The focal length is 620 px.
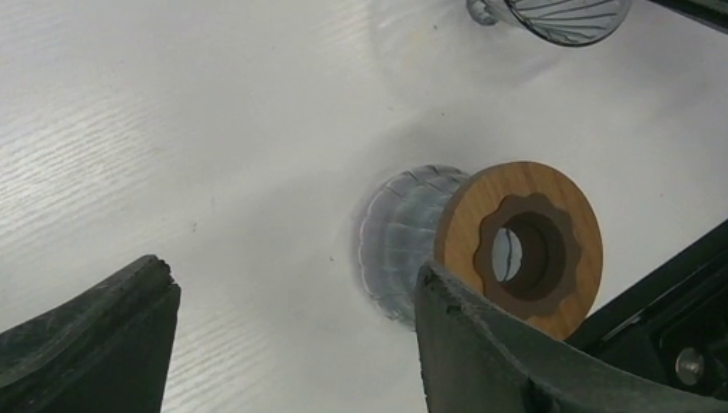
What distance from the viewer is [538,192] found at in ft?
1.094

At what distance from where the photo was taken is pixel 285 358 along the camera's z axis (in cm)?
38.6

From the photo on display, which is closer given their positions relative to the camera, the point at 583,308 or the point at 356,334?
the point at 583,308

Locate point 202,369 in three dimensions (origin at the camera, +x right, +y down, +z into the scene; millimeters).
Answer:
(-98, 98, 364)

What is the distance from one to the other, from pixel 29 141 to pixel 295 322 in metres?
0.191

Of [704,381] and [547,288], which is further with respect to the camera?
[704,381]

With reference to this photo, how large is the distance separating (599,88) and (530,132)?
0.076 metres

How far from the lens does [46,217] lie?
33.0 centimetres

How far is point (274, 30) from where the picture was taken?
0.387 meters

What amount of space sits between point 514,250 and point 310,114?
0.152m

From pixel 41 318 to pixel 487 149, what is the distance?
1.258 ft

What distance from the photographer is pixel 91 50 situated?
0.342m

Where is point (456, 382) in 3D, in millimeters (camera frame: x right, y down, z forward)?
(15, 29, 105)

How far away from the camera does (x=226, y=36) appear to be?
375mm

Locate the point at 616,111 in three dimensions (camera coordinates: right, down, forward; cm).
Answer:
(19.7, -7.5, 50.0)

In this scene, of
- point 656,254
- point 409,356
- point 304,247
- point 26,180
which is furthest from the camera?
point 656,254

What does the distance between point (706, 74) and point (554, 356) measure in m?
0.539

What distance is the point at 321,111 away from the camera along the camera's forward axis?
0.399 metres

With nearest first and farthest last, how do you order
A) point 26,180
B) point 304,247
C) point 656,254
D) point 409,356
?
1. point 26,180
2. point 304,247
3. point 409,356
4. point 656,254

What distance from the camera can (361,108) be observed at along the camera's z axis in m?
0.411

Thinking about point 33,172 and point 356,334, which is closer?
point 33,172

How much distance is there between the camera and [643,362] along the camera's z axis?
500 mm

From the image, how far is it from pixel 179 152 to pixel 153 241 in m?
0.055
